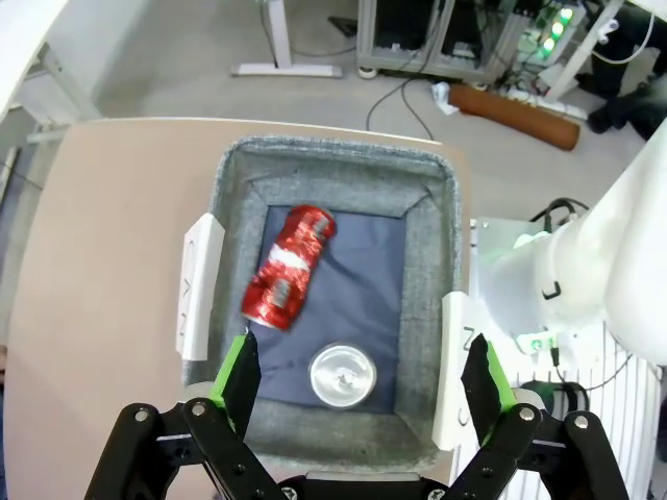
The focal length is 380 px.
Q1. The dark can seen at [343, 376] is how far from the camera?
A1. 27.8 centimetres

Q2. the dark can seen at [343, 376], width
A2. 5.0 centimetres

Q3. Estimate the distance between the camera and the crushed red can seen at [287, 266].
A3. 37.9 centimetres

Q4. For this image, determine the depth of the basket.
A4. 38.9 centimetres

